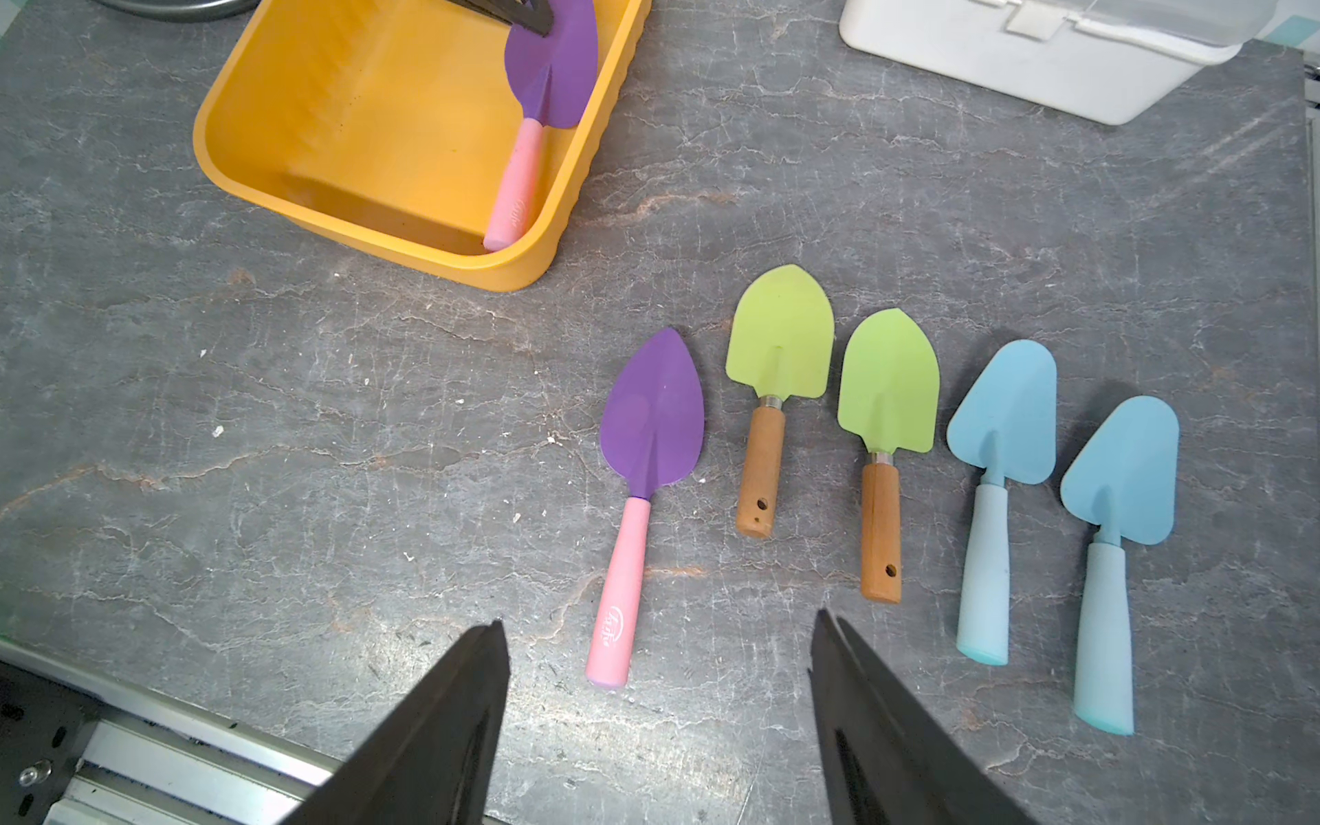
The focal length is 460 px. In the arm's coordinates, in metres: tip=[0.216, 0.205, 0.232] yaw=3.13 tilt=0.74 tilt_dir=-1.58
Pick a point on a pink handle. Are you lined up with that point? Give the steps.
Pink handle: pixel (616, 620)
Spot straight below the gripper: (651, 579)
Error right in the picture ≈ -0.021 m
Error up in the picture ≈ -0.019 m
Picture right, in the arm's axes = (cos(yaw), sin(yaw)) = (cos(3.13), sin(3.13)) = (-1.000, 0.012)
Picture up, in the arm's axes = (-sin(yaw), cos(yaw)) = (-0.012, -1.000)
Move = error right × picture right + error up × picture up = -0.021 × (-1.000, 0.012) + (-0.019) × (-0.012, -1.000) = (0.021, 0.019) m
Goal = tip + move = (0.216, 0.205) + (0.021, 0.019) = (0.237, 0.224) m
Length of the move = √(0.021² + 0.019²) = 0.028 m
Lined up (within 0.02 m)? 0.028 ≥ 0.02, so no
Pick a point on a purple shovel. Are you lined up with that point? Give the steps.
Purple shovel: pixel (653, 422)
Spot straight below the gripper: (651, 579)
Error right in the picture ≈ 0.001 m
Error up in the picture ≈ 0.099 m
Picture right, in the arm's axes = (cos(yaw), sin(yaw)) = (cos(3.13), sin(3.13)) = (-1.000, 0.012)
Picture up, in the arm's axes = (-sin(yaw), cos(yaw)) = (-0.012, -1.000)
Move = error right × picture right + error up × picture up = 0.001 × (-1.000, 0.012) + 0.099 × (-0.012, -1.000) = (-0.002, -0.099) m
Goal = tip + move = (0.216, 0.205) + (-0.002, -0.099) = (0.214, 0.106) m
Length of the move = √((-0.002)² + (-0.099)²) = 0.099 m
Lined up (within 0.02 m)? 0.099 ≥ 0.02, so no
